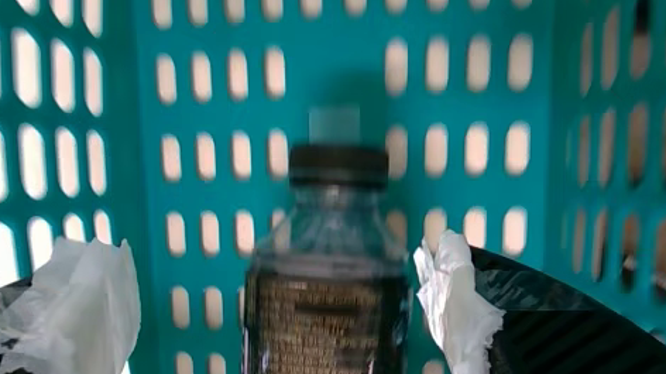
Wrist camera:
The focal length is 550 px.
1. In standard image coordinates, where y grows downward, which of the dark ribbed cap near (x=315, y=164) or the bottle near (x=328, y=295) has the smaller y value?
The dark ribbed cap
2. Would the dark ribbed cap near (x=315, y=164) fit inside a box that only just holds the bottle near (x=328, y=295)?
Yes
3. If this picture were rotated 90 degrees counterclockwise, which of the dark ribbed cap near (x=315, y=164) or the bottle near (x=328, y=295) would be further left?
The dark ribbed cap
